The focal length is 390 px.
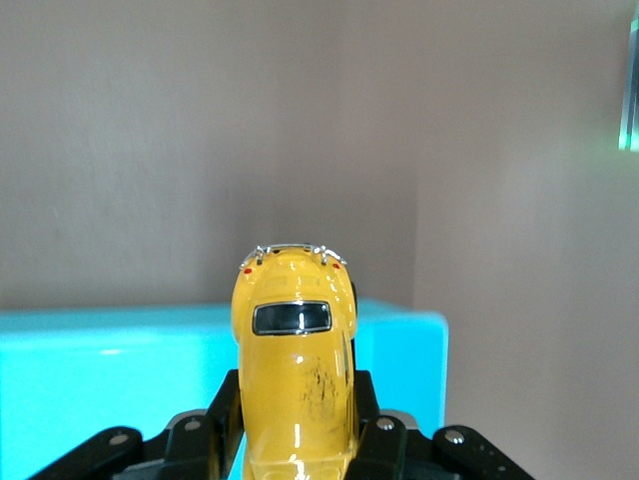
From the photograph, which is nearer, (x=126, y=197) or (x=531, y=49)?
(x=126, y=197)

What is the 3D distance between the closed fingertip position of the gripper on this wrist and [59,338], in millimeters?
131

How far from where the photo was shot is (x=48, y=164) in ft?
0.900

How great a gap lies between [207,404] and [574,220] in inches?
16.65

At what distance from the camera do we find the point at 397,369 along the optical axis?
1.045 feet

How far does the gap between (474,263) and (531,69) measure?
21.1 cm

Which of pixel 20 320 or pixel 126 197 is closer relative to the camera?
pixel 20 320

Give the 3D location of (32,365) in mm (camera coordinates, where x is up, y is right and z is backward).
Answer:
(-87, -209, -276)

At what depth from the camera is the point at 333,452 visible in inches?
4.90

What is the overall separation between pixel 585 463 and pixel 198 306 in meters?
0.483

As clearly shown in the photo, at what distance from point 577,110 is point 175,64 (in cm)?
41.2

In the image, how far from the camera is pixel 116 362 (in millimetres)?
293

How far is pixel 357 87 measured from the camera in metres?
0.342

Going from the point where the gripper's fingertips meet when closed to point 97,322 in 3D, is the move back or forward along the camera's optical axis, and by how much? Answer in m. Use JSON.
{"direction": "forward", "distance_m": 0.076}

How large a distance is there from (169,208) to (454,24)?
314 mm

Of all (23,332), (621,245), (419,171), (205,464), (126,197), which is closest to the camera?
(205,464)

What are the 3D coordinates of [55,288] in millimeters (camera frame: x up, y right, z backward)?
(-32, -195, -280)

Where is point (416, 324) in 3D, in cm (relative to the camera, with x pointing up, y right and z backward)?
(-5.5, 6.5, -26.6)

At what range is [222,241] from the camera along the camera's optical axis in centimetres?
31.4

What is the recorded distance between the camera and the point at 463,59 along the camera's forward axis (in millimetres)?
373

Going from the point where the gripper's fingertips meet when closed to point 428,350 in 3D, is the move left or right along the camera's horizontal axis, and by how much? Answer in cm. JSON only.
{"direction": "right", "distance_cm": 8.7}

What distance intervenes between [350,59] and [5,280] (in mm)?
319

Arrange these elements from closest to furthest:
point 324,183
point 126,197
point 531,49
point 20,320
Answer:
point 20,320, point 126,197, point 324,183, point 531,49

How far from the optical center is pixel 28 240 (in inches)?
10.76

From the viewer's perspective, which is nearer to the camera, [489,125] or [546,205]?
[489,125]

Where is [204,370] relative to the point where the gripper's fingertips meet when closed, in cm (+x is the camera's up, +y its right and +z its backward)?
(-3.9, -8.5, -14.7)

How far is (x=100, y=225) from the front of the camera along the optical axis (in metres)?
0.287
